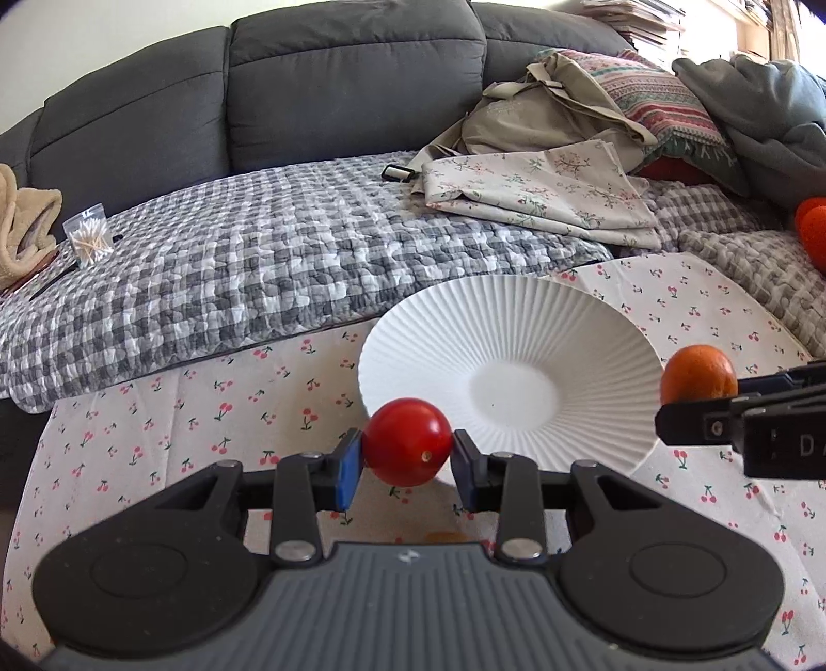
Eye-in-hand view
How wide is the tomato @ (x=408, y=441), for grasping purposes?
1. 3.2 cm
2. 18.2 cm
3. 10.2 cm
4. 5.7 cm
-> 1
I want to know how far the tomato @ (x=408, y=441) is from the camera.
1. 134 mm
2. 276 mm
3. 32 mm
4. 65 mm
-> 1
